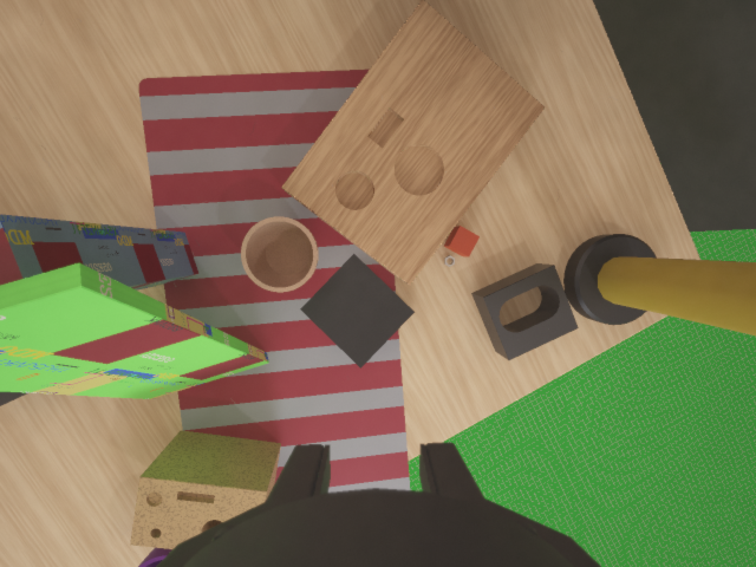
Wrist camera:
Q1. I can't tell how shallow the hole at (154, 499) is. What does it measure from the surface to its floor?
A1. 0.4 cm

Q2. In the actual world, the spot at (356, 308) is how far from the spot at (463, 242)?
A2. 11.9 cm

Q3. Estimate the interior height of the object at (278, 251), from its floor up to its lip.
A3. 4.9 cm

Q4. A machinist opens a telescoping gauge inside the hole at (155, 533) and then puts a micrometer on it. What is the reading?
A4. 0.8 cm

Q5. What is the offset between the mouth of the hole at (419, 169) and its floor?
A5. 0.8 cm

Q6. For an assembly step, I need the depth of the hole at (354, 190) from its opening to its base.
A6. 1.1 cm

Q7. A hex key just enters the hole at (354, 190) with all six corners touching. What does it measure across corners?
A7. 3.3 cm

